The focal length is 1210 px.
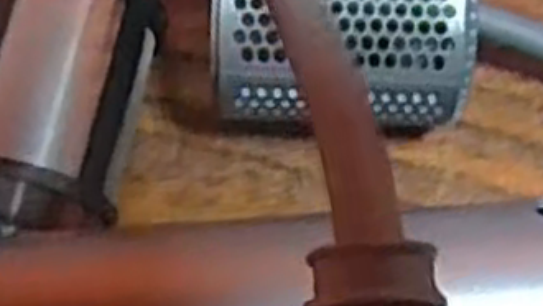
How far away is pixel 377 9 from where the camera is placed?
204mm

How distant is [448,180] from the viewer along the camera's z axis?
0.748 feet

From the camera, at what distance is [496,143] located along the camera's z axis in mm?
231

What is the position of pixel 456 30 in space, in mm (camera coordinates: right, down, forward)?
(31, -21, 202)

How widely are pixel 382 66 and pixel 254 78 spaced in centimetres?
2.2

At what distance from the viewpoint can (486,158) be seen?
0.753ft

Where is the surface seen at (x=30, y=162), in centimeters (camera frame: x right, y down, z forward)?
(-4.0, 0.1, 20.2)

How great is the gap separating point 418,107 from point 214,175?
0.044 meters

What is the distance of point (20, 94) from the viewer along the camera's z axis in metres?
0.205

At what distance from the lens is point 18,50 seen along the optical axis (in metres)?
0.207

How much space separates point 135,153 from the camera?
231mm

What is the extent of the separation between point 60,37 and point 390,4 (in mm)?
57

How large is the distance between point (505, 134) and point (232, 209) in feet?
0.180

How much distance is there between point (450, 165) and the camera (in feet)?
0.753

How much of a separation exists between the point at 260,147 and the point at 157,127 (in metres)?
0.020

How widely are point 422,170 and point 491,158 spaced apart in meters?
0.013

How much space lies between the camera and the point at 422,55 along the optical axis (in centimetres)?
20.4

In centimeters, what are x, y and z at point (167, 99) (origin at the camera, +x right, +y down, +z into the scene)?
(-2.0, -1.0, 23.6)
